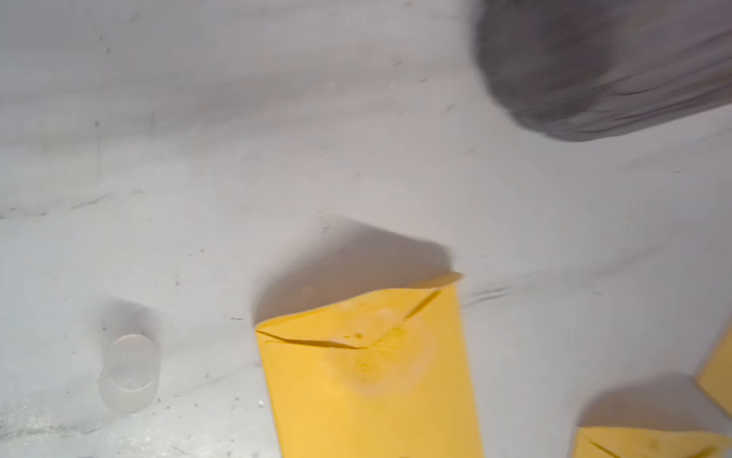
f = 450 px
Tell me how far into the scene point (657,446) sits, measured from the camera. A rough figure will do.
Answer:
Looks like 13 in.
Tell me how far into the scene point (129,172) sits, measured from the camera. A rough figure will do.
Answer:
Looks like 7 in.
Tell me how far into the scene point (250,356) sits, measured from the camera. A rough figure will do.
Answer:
Looks like 9 in.
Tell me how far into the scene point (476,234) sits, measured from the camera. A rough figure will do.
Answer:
Looks like 10 in.
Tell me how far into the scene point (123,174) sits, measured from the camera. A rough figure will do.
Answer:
Looks like 7 in.
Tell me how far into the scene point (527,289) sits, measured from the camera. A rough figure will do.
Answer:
Looks like 11 in.
